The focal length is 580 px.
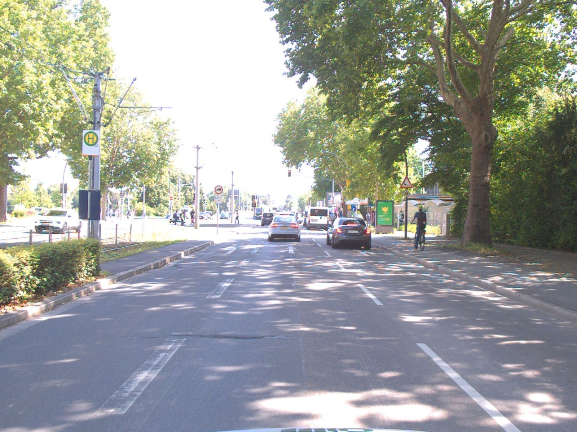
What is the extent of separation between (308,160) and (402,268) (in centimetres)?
4895

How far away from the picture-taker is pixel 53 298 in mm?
10107

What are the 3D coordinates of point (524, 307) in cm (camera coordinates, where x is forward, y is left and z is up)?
(1070, -436, -161)

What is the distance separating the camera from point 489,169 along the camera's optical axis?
1092 inches

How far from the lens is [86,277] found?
41.8 feet

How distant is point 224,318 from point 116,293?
3745 mm

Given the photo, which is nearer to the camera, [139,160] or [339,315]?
[339,315]

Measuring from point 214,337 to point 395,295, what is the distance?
538 centimetres

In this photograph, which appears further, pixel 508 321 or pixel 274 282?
pixel 274 282

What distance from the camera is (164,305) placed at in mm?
9836

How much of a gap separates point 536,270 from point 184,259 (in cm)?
1169

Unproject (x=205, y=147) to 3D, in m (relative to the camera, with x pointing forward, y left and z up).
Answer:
(52.12, 7.44, 5.84)

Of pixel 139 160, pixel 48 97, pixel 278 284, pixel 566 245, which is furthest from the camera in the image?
pixel 139 160

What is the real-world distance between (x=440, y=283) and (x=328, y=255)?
359 inches

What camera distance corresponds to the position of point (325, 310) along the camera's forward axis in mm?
9420

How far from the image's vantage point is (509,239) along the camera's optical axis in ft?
92.7

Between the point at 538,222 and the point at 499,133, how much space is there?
163 inches

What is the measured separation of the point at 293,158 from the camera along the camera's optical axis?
66.2 meters

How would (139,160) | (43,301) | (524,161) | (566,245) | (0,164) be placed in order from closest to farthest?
(43,301) → (566,245) → (524,161) → (0,164) → (139,160)

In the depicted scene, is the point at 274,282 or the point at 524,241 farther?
the point at 524,241

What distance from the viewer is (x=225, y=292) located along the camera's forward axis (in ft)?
37.3

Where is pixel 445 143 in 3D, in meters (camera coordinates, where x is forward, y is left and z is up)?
(33.27, -8.99, 3.99)

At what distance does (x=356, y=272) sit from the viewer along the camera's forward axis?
52.6ft
